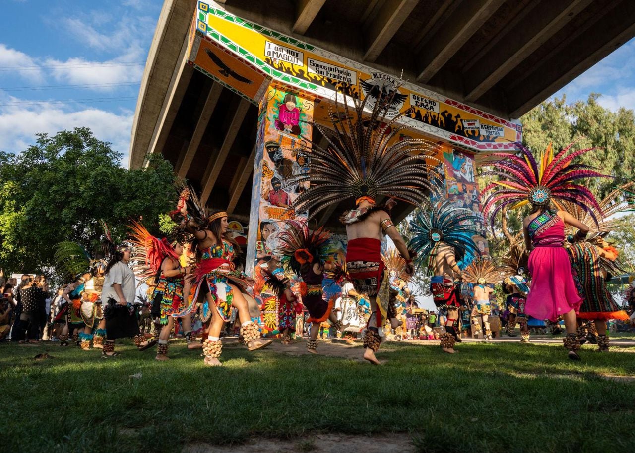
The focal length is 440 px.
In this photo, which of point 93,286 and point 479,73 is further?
point 479,73

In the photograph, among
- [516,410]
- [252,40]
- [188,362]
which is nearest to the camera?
[516,410]

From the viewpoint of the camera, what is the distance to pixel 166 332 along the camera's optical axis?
6.58 m

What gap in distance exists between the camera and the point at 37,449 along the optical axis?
1.85m

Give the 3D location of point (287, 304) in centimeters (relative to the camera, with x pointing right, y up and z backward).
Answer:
(-70, -184, -1042)

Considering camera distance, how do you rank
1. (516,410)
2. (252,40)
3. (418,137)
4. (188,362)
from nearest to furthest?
1. (516,410)
2. (188,362)
3. (252,40)
4. (418,137)

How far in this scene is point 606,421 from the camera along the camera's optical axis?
89.6 inches

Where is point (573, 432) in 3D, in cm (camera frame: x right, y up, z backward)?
(120, -97, -206)

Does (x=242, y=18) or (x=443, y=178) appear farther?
(x=443, y=178)

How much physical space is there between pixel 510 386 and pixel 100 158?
16.7 m

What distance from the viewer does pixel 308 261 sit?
8.43 metres

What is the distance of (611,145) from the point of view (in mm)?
25672

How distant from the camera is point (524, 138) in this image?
86.7 ft

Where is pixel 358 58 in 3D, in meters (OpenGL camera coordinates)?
(1.55, 6.29, -16.44)

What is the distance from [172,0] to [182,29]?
139cm

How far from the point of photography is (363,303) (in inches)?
504

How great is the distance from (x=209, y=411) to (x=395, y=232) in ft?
12.0

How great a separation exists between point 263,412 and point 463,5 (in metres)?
16.5

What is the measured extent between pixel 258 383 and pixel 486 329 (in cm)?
1177

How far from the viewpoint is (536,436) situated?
2021mm

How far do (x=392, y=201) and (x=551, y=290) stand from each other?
2.43 m

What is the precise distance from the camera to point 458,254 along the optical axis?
784 centimetres
